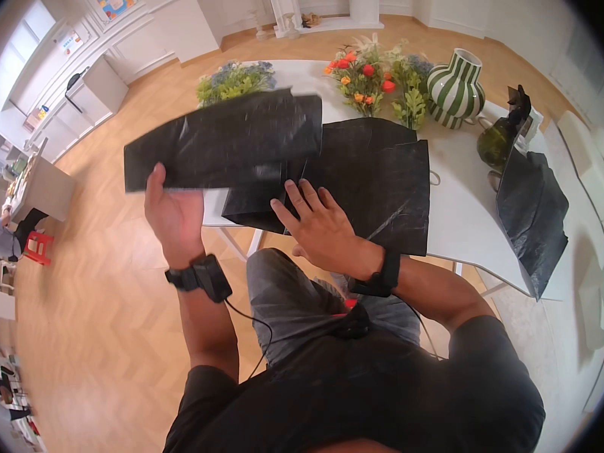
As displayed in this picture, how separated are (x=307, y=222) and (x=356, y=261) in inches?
3.62

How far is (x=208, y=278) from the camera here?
0.892ft

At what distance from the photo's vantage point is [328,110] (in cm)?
51.9

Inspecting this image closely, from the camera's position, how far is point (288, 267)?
619mm

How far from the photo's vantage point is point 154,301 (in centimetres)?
119.6

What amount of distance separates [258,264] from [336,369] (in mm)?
396

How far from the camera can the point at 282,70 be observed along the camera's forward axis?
1.953 ft

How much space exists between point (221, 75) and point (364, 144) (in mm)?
472

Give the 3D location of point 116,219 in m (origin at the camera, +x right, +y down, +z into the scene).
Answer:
(-1.533, -0.062, 1.477)

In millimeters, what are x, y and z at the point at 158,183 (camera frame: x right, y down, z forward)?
(-179, -55, 247)

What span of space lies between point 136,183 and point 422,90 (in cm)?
60.1

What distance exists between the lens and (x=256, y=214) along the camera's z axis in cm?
43.3

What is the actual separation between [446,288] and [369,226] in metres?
0.17

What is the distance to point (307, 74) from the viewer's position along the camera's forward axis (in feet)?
1.91

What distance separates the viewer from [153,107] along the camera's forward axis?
6.112 ft

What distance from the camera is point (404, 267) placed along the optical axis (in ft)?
0.99

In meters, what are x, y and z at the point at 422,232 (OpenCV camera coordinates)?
(0.212, 0.011, 0.370)

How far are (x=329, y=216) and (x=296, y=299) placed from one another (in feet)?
0.92
